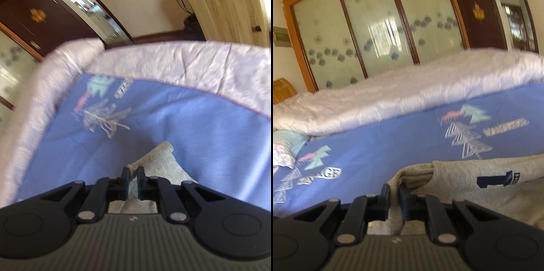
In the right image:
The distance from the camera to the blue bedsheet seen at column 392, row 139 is 53.7 cm.
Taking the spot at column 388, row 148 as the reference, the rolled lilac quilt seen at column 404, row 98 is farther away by 21.1 cm.
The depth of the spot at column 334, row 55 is 174.6 cm.
